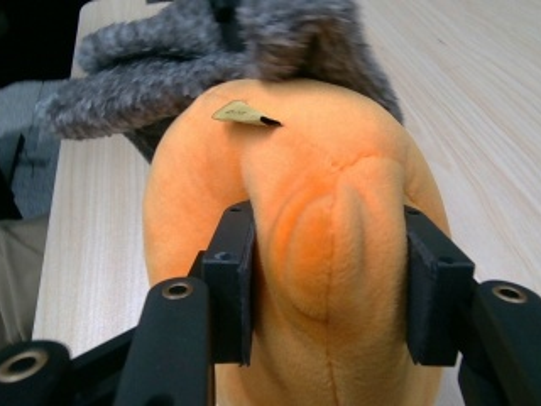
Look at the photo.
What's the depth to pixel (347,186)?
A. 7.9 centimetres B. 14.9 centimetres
A
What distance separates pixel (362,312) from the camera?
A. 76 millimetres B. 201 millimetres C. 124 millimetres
A
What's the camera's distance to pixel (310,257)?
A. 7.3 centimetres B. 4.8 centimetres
A
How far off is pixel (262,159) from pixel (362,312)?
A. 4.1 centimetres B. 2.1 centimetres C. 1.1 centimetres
A
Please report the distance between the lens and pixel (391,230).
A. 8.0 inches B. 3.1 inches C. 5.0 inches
B
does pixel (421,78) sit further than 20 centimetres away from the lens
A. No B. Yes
B
